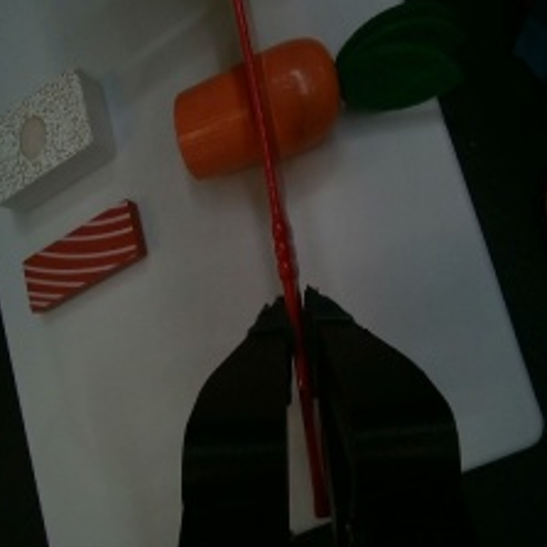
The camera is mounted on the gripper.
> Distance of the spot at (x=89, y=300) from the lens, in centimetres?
22.6
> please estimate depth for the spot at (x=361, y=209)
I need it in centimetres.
19.4
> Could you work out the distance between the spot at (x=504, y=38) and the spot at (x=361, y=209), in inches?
3.7
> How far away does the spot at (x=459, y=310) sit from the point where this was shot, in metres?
0.181
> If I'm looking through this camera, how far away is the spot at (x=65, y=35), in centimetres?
23.7
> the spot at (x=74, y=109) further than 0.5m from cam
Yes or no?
no
